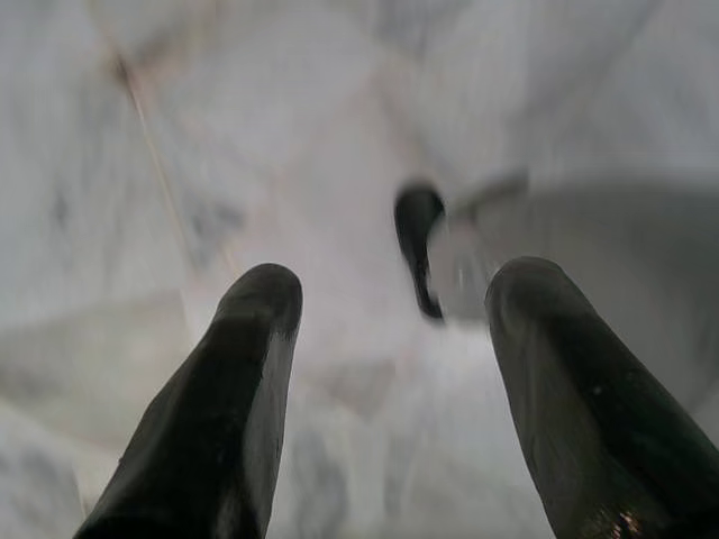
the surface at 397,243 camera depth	0.630 m
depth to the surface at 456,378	0.662 m
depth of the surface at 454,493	0.705 m
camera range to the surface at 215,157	0.629 m
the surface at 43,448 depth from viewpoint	0.732 m
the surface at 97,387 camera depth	0.712 m
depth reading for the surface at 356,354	0.661 m
